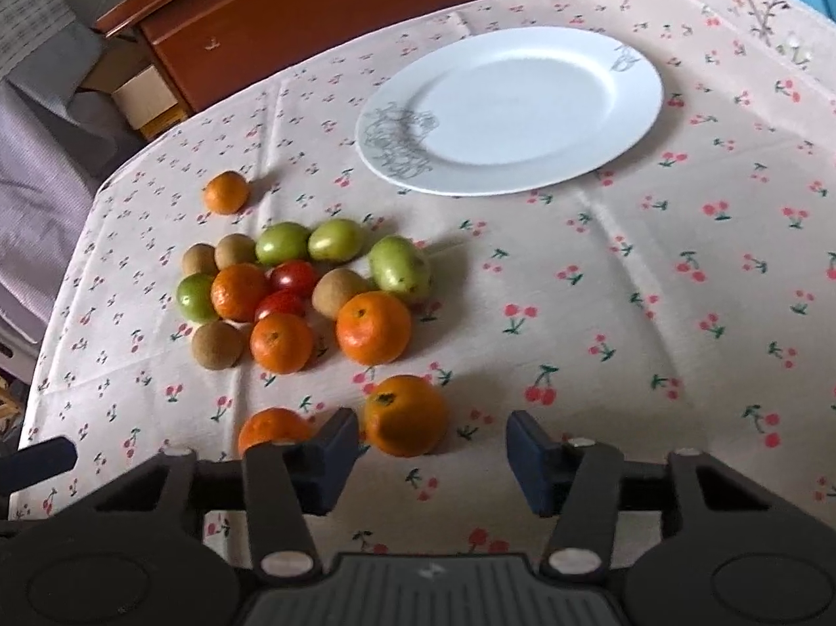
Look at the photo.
When the red tomato at <296, 277> and the white plate are compared by distance to the camera, the closer is the red tomato.
Edge to edge, the orange at <372, 327> spans three centimetres.
As the crow flies, the orange at <372, 327> to the red tomato at <296, 277> is seven centimetres.
